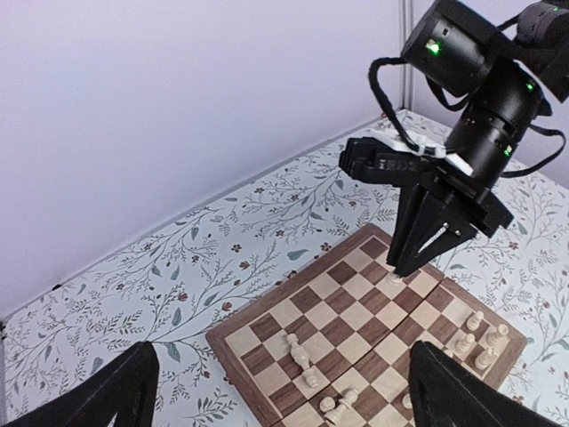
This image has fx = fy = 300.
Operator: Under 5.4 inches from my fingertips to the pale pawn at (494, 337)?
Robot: Nope
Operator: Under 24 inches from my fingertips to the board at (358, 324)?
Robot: Yep
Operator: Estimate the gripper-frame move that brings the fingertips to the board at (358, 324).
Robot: Right by 3.4 inches, then down by 6.9 inches, then forward by 7.0 inches
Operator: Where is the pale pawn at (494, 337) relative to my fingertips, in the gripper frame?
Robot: Right by 9.4 inches, then down by 6.2 inches, then forward by 4.6 inches
